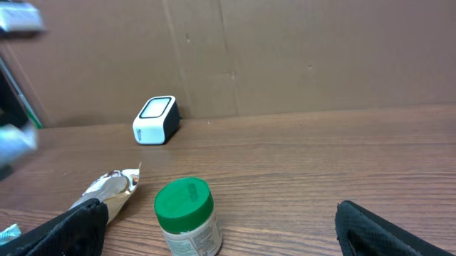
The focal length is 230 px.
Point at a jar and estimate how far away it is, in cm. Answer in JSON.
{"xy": [184, 209], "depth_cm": 24.5}
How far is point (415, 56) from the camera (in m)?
0.494
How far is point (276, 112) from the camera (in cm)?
63.1
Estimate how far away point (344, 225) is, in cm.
9.0
